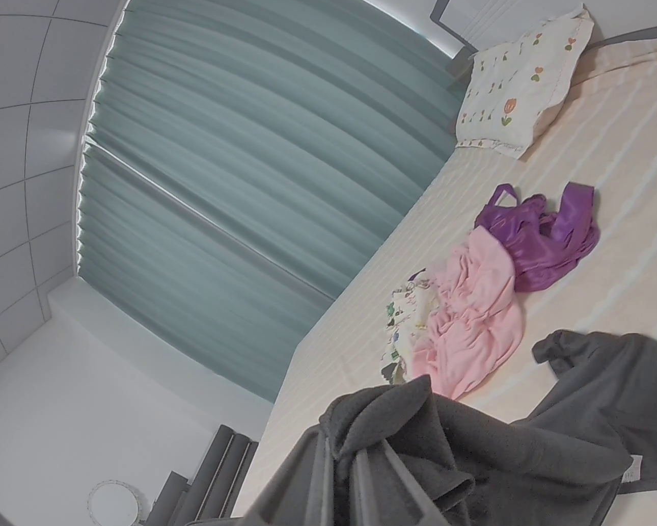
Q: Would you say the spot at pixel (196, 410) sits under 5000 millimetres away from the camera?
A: yes
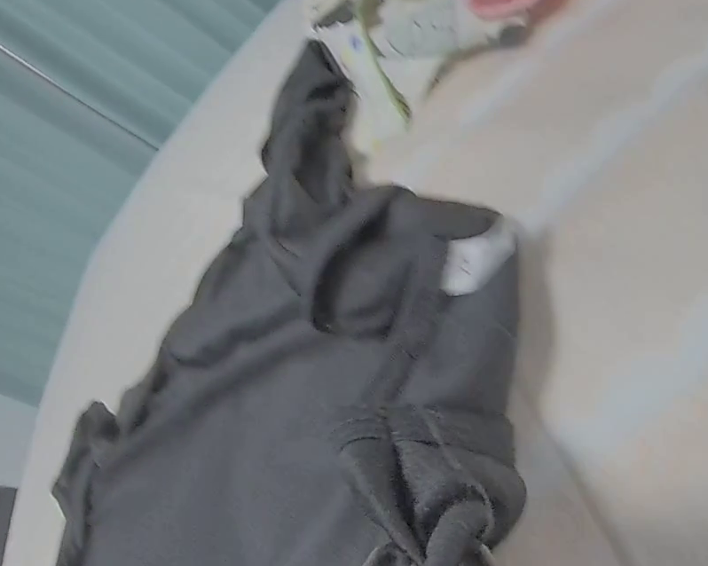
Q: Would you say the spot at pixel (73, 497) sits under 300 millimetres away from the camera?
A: no
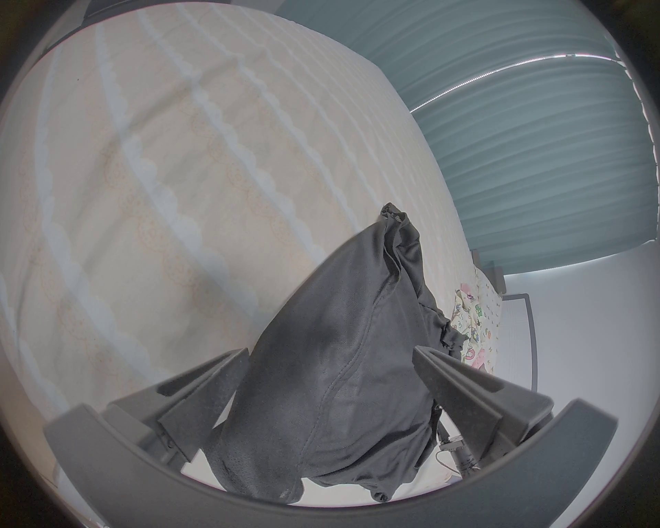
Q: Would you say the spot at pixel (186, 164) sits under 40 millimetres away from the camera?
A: no
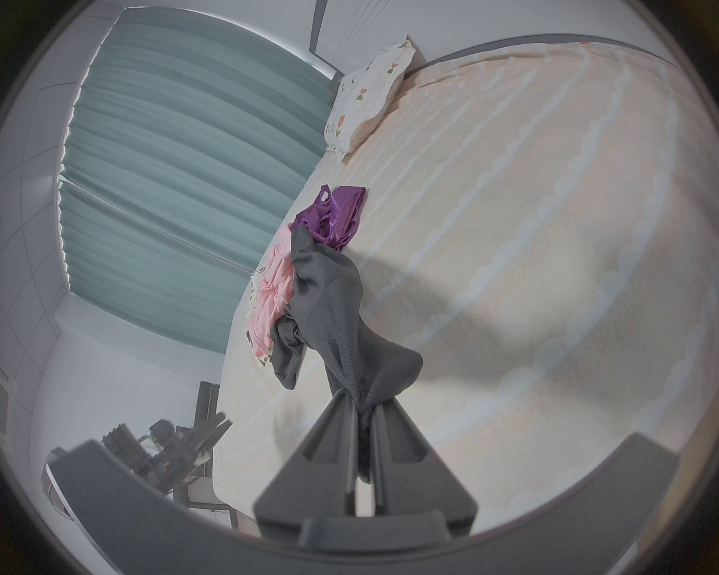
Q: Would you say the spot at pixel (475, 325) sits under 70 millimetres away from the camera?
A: no
